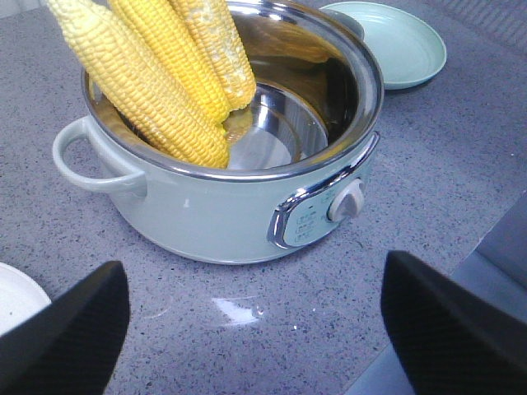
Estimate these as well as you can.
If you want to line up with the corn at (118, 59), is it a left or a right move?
Left.

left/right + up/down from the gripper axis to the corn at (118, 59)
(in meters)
0.091 meters to the left; 0.046 meters up.

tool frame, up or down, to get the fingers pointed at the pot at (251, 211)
Down.

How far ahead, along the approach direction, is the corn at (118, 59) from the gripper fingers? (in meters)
0.191 meters.

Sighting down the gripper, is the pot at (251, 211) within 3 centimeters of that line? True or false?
False.

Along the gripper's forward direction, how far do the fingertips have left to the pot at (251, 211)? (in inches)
6.1 inches.

